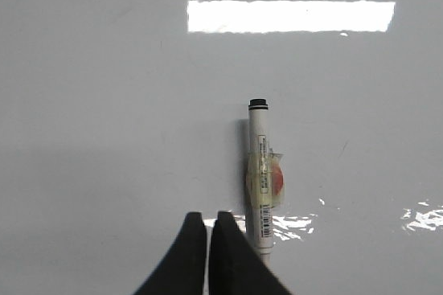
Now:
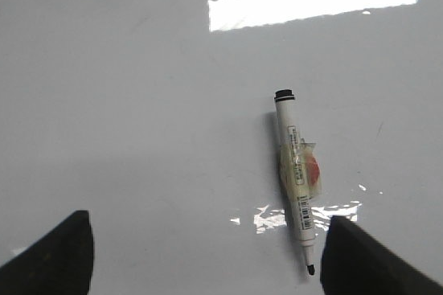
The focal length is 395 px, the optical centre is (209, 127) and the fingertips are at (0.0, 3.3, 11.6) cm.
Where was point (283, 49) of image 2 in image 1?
[261, 59]
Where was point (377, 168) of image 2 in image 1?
[338, 184]
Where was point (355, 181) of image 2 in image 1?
[316, 194]
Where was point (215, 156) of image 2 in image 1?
[184, 157]
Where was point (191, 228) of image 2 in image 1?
[150, 226]
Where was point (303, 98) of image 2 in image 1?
[276, 109]
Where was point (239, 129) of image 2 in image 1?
[211, 133]
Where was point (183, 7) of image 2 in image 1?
[166, 4]
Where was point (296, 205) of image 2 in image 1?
[258, 213]
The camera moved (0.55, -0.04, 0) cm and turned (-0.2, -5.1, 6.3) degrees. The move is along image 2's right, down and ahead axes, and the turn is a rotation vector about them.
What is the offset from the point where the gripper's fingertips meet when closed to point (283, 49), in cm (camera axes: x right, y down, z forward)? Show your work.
Same point in image 1: (261, 59)
Lens distortion: small
Corrected for the turn = (261, 59) rotated by (0.2, 5.1, -6.3) degrees = (289, 49)
Disparity in x = 289 − 283 = 6 px, too small to triangulate
Depth ≈ 33.7 cm
Right of the camera = (x − centre x) × depth ÷ focal length = (283 − 209) × 33.7 ÷ 395 = 6.3 cm
Down from the camera = (y − centre y) × depth ÷ focal length = (49 − 127) × 33.7 ÷ 395 = -6.7 cm
From the fingertips = (right, down, depth) − fingertips = (6.3, -6.7, 33.7) − (0.0, 3.3, 11.6) = (6.3, -10.0, 22.1) cm
Between the fingers? no
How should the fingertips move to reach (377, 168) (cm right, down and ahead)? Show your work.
Same point in image 1: (338, 184)
Lens distortion: small
Corrected for the turn = (338, 184) rotated by (0.2, 5.1, -6.3) degrees = (384, 168)
Disparity in x = 384 − 377 = 7 px, too small to triangulate
Depth ≈ 32.5 cm
Right of the camera = (x − centre x) × depth ÷ focal length = (377 − 209) × 32.5 ÷ 395 = 13.8 cm
Down from the camera = (y − centre y) × depth ÷ focal length = (168 − 127) × 32.5 ÷ 395 = 3.4 cm
From the fingertips = (right, down, depth) − fingertips = (13.8, 3.4, 32.5) − (0.0, 3.3, 11.6) = (13.8, 0.1, 20.9) cm
Between the fingers? no
